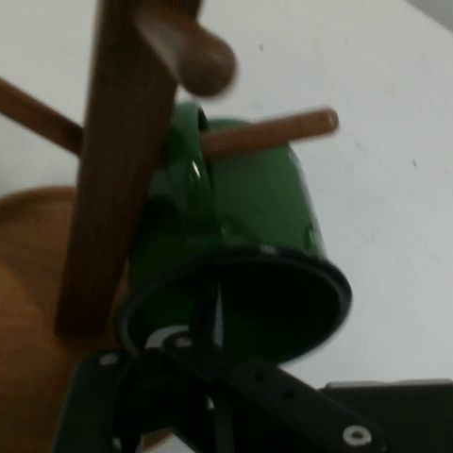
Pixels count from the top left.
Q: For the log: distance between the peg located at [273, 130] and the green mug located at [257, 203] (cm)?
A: ~2.6 cm
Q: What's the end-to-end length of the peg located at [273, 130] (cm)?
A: ~4.4 cm
